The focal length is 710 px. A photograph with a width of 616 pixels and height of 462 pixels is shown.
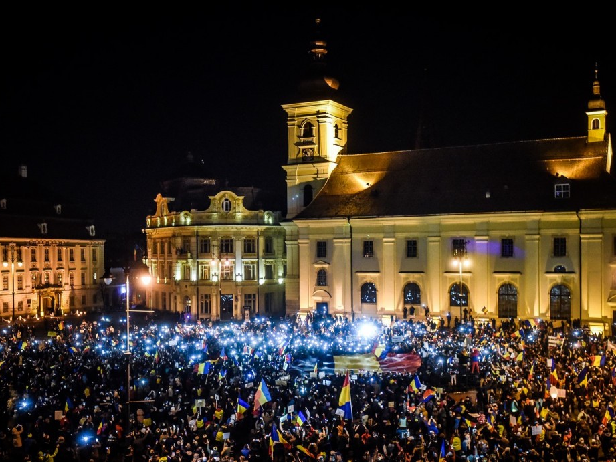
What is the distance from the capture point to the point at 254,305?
5711cm

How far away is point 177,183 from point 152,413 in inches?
2341

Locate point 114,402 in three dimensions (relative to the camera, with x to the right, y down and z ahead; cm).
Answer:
(-601, 533, 2219)

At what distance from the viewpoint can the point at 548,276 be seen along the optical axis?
1635 inches

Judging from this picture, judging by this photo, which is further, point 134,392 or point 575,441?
point 134,392

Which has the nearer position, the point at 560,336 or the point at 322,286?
the point at 560,336

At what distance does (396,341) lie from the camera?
1212 inches

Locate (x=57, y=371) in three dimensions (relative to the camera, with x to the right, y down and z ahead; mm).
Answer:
(-9178, 5143, 26164)

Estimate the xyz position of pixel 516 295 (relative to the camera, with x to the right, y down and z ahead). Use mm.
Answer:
(12650, 3946, 42705)

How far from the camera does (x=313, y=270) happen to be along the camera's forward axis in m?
48.8

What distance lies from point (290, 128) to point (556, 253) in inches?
832

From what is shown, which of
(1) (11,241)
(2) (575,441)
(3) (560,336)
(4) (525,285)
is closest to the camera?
(2) (575,441)

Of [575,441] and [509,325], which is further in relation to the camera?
[509,325]

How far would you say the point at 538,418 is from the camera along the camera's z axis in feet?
62.7

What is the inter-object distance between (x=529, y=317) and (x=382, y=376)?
19145 mm

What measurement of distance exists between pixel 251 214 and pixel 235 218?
1.36 m

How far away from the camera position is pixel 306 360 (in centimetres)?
3045

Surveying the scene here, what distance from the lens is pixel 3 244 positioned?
56.3 meters

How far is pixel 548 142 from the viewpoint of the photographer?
145 ft

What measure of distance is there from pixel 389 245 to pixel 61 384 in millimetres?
25963

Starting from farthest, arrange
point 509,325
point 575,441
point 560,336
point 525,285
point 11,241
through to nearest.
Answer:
1. point 11,241
2. point 525,285
3. point 509,325
4. point 560,336
5. point 575,441

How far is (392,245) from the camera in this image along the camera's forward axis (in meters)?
46.2

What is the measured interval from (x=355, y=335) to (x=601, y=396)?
590 inches
